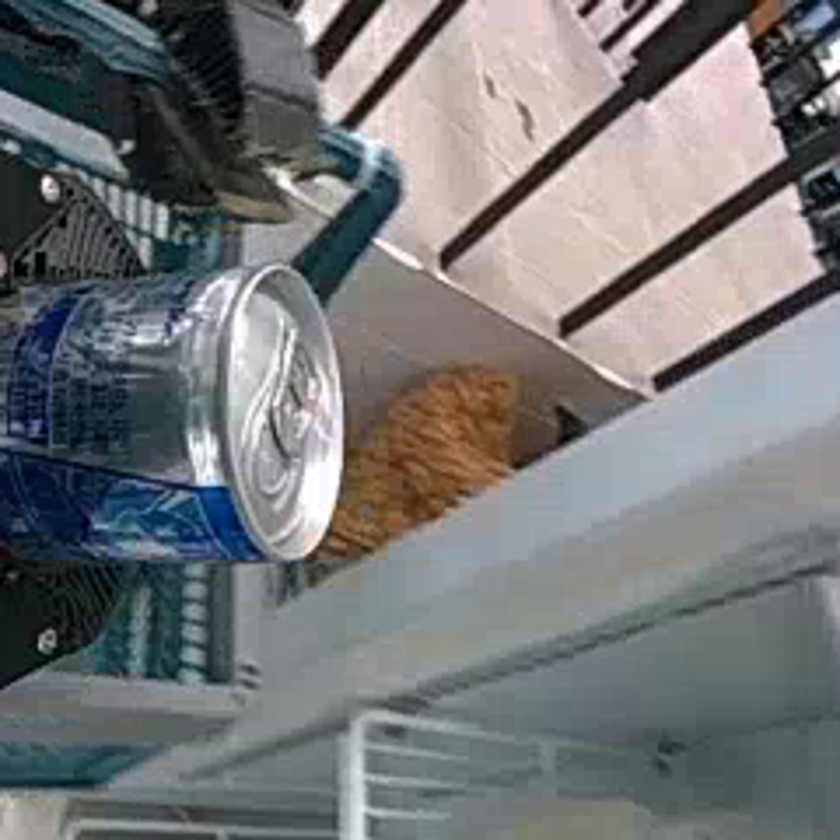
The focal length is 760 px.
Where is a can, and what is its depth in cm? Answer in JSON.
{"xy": [82, 421], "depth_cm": 12.0}
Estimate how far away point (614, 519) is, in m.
0.271
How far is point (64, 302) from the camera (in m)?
0.132
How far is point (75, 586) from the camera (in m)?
0.147
